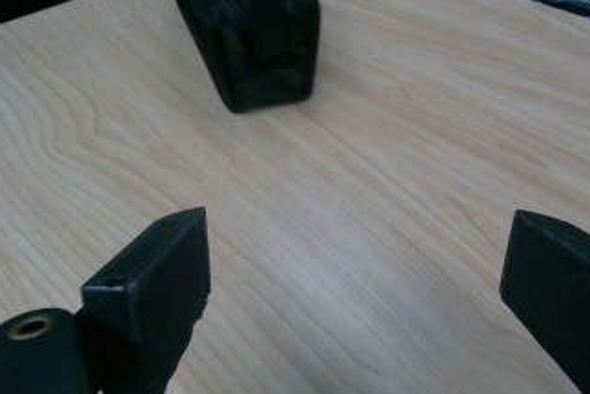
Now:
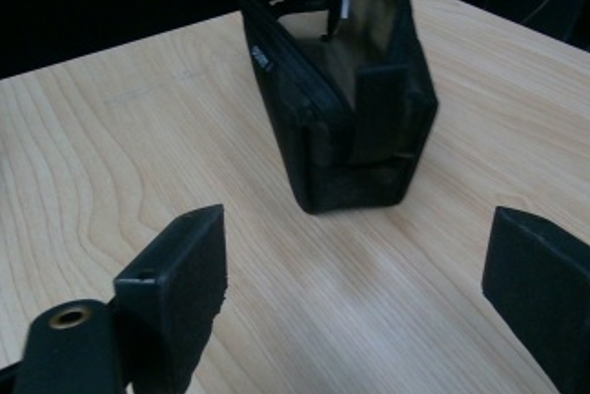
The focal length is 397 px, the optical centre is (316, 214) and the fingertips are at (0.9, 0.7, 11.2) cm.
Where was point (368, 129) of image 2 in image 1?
[264, 28]
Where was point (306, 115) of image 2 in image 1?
[215, 20]
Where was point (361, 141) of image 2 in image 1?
[262, 40]
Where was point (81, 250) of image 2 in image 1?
[49, 158]
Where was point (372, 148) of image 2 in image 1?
[271, 45]
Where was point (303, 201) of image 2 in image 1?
[229, 103]
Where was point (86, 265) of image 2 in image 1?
[55, 167]
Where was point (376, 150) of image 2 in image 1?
[274, 46]
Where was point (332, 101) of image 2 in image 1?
[234, 8]
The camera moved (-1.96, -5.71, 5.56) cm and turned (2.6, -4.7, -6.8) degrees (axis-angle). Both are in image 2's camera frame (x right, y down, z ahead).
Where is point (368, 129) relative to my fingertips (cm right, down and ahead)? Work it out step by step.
In image 1: (264, 28)
Lens distortion: small
With the camera's turn undone = (264, 28) rotated by (-2.6, 4.7, 6.8) degrees = (318, 48)
Disparity in y = 48 - 129 = -81 px
Pixels from centre = 48 - 214 = -166 px
Depth = (focal length * move down - pixels from centre * move ahead) / disparity = (397 * (-5.71) - (-166) * 5.56) / (-81) = (-2266.87 - (-922.96)) / (-81) = -1343.91 / (-81) = 16.6 cm
Right of the camera = (x - centre x) * depth / focal length = (368 - 316) * 16.6 / 397 = 2.2 cm
Down from the camera = (y - centre y) * depth / focal length = (129 - 214) * 16.6 / 397 = -3.6 cm
Offset = (right, down, depth) - fingertips = (2.2, -3.6, 16.6) - (0.9, 0.7, 11.2) = (1.3, -4.3, 5.4) cm
If I closed now, would that point be between the fingertips? no
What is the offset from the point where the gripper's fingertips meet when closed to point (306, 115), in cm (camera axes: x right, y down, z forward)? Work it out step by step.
In image 1: (215, 20)
Lens distortion: small
With the camera's turn undone = (215, 20) rotated by (-2.6, 4.7, 6.8) degrees = (272, 36)
Disparity in y = 36 - 115 = -79 px
Pixels from centre = 36 - 214 = -178 px
Depth = (focal length * move down - pixels from centre * move ahead) / disparity = (397 * (-5.71) - (-178) * 5.56) / (-79) = (-2266.87 - (-989.68)) / (-79) = -1277.19 / (-79) = 16.2 cm
Right of the camera = (x - centre x) * depth / focal length = (306 - 316) * 16.2 / 397 = -0.4 cm
Down from the camera = (y - centre y) * depth / focal length = (115 - 214) * 16.2 / 397 = -4.0 cm
Offset = (right, down, depth) - fingertips = (-0.4, -4.0, 16.2) - (0.9, 0.7, 11.2) = (-1.3, -4.7, 5.0) cm
If I closed now, would that point be between the fingertips? no
